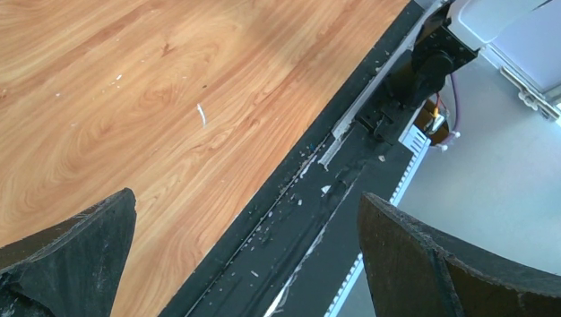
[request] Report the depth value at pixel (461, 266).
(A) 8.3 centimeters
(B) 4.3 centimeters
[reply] A
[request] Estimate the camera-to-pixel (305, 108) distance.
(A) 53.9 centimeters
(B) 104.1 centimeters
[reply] A
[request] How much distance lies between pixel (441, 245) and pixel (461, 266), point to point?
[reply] 1.4 centimeters
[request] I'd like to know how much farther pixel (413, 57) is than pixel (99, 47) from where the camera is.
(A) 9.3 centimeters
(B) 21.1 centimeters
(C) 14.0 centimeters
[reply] A
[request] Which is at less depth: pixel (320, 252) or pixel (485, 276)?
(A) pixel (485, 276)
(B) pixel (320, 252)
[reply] A
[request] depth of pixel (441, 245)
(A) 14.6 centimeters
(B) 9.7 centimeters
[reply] B
